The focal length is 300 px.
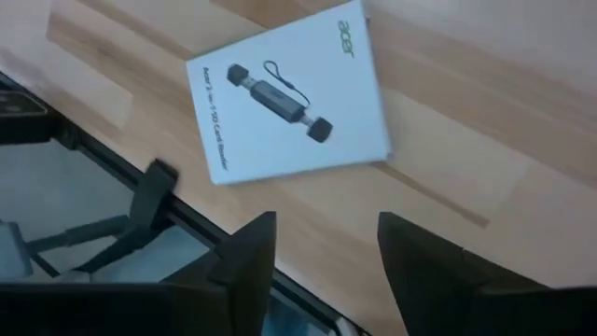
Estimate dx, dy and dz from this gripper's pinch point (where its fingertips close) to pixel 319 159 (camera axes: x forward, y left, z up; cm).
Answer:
(8.0, -0.2, 2.6)

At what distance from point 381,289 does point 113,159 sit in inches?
9.67

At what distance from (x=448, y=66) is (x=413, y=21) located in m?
0.032

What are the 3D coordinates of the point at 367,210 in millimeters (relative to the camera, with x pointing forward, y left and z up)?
(197, -44, -26)

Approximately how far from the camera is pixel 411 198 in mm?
185

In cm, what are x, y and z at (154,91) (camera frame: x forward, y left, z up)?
(23.7, 11.5, 6.2)

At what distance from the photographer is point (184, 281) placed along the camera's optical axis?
5.7 centimetres

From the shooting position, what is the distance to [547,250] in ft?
0.544

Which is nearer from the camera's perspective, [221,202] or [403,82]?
[403,82]

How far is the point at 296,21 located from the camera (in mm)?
190

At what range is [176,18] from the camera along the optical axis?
219 mm

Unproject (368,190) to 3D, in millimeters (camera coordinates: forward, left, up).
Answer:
(194, -44, -13)

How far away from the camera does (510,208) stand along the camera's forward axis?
0.168 m

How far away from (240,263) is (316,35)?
149 millimetres

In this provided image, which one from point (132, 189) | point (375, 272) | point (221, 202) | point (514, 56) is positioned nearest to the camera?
point (514, 56)

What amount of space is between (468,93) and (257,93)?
0.123m

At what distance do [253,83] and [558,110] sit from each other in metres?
0.169

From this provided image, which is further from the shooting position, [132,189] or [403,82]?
[132,189]

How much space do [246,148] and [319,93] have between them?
2.45 inches

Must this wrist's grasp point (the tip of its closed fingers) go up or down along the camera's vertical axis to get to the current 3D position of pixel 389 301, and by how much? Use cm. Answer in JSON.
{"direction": "down", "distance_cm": 7.0}

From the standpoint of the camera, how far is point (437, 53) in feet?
0.546

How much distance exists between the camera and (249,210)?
22.7 cm

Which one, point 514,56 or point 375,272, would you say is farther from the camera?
point 375,272

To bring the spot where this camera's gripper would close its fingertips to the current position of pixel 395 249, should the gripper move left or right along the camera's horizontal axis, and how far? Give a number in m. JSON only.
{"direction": "right", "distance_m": 0.018}

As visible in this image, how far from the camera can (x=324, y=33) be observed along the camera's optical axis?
17.4 centimetres

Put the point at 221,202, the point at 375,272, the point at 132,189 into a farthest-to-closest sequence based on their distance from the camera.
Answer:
the point at 132,189 > the point at 221,202 > the point at 375,272

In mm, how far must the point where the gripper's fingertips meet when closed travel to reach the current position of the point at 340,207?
95
